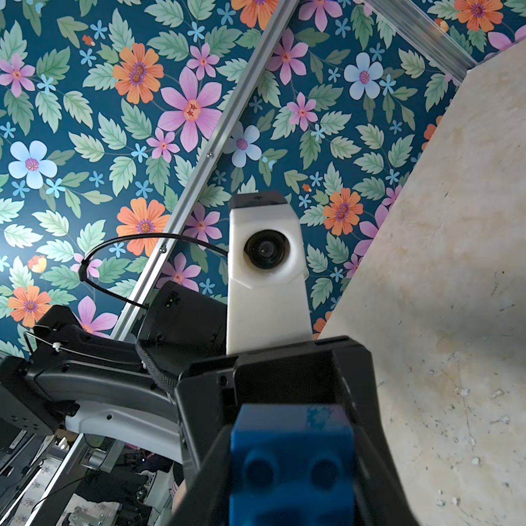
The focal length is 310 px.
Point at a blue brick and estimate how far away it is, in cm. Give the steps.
Location: (292, 443)
Endpoints: (231, 476), (353, 476)
Apparent size = 353 − 231 = 122 px
Actual size ≈ 2.8 cm
Distance = focal length × actual size ÷ apparent size = 310 × 2.8 ÷ 122 = 7.1 cm
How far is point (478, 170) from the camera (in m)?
0.454
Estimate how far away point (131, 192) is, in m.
0.624
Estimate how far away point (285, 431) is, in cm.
7.1
